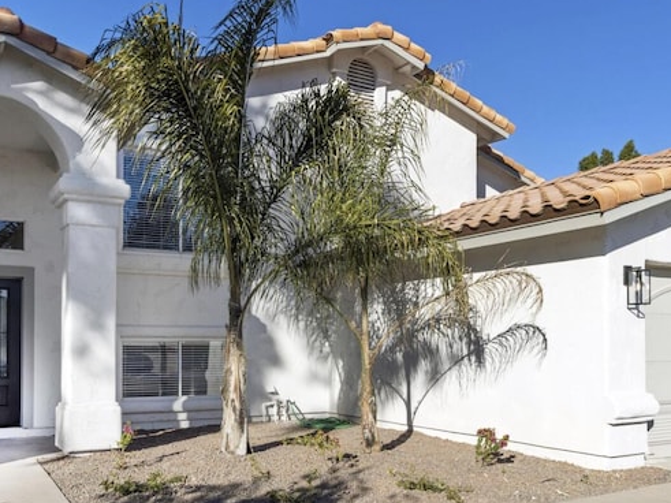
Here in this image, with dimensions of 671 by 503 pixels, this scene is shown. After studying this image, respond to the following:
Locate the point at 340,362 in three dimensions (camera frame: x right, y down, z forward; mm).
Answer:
(89, 1879, 11652)

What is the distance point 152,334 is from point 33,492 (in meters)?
4.28

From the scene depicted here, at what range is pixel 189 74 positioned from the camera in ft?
23.8

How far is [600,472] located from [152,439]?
569 centimetres

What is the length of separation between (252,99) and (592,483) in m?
7.81

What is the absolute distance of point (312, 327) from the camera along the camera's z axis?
1171cm

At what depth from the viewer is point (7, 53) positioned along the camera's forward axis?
321 inches

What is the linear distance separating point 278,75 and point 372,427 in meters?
6.46

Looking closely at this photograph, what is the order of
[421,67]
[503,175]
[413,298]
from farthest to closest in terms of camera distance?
[503,175]
[421,67]
[413,298]

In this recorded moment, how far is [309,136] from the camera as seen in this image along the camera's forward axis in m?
8.21

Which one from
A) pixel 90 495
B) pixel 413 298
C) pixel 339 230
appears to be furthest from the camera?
pixel 413 298

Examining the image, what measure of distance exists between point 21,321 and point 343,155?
19.6 ft

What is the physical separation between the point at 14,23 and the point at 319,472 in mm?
6165

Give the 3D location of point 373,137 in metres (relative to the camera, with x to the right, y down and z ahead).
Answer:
(0.46, -1.38, 8.43)

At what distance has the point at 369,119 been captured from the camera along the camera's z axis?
863 cm

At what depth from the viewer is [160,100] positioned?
722 cm

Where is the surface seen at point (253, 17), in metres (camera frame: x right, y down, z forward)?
(-0.91, -2.60, 7.65)

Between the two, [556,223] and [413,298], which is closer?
[556,223]

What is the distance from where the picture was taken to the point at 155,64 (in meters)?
7.04

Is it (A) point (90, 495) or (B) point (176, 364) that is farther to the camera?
(B) point (176, 364)

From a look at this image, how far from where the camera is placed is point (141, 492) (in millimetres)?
6431

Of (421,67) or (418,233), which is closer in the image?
(418,233)

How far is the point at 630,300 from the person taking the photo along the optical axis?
8080 millimetres
